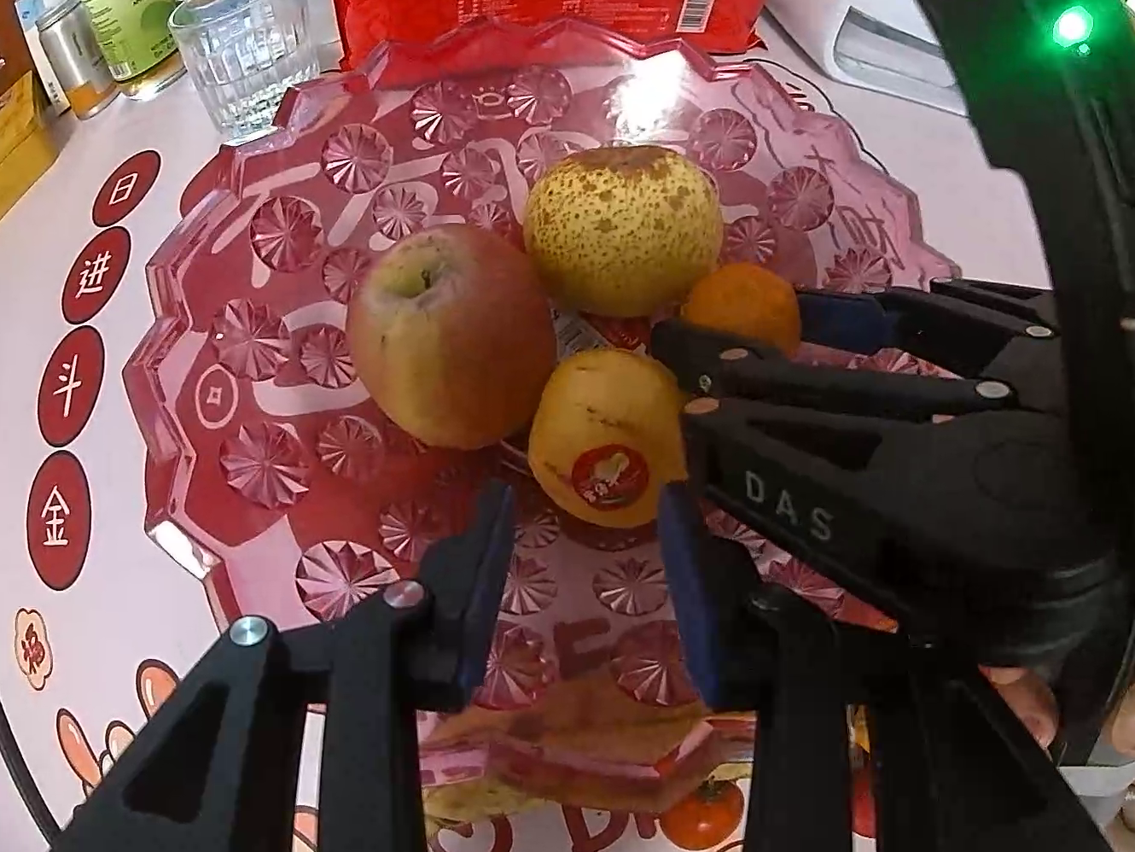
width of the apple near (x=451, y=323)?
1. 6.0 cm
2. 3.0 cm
1. 6.0 cm
